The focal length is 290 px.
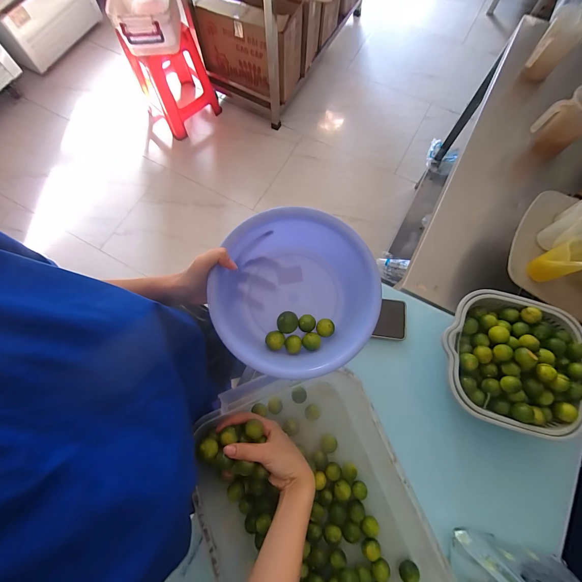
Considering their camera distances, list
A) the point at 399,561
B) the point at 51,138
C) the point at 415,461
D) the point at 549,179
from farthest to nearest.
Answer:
the point at 51,138 → the point at 549,179 → the point at 415,461 → the point at 399,561

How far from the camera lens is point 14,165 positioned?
1615 mm

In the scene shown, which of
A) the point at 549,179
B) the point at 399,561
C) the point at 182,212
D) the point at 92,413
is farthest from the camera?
the point at 182,212

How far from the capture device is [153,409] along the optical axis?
26.3 centimetres

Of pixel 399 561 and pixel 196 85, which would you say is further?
pixel 196 85

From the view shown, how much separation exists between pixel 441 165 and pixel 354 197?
0.41m

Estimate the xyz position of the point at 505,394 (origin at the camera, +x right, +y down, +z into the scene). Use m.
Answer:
(0.323, 0.156, 0.431)

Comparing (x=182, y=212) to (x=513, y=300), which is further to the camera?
(x=182, y=212)

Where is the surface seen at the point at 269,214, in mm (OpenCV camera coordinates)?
(-29, -103, 387)

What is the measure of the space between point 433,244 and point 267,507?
0.68 m

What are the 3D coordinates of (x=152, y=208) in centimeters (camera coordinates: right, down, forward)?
(-69.6, -41.4, 144.5)

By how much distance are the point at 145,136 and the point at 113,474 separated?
6.116ft

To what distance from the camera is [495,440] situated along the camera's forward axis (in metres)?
0.53

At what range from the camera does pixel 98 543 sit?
0.602ft

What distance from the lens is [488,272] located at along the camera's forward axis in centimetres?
70.9

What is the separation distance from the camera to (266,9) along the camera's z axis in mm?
1187

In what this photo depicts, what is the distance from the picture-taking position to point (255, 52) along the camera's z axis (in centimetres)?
129.8

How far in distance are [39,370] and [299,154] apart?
1.56m

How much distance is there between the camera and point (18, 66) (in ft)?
4.98

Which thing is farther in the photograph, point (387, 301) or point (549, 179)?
point (549, 179)

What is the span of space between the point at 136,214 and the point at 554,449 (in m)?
1.70

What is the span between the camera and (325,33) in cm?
167.7

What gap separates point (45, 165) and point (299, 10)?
1.52m
